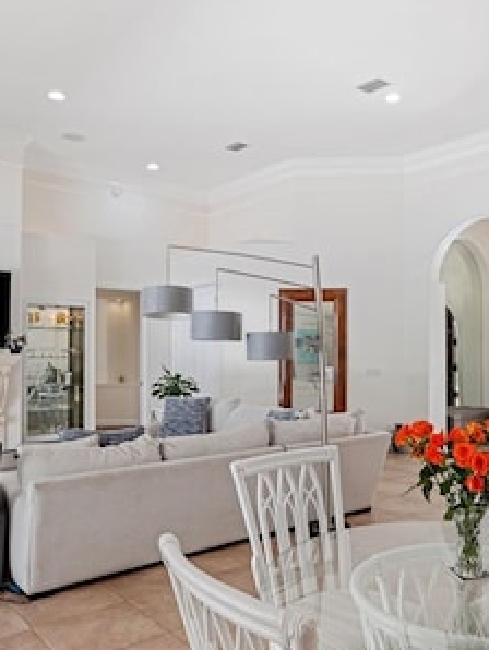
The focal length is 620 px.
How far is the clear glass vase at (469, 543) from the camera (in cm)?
200.2
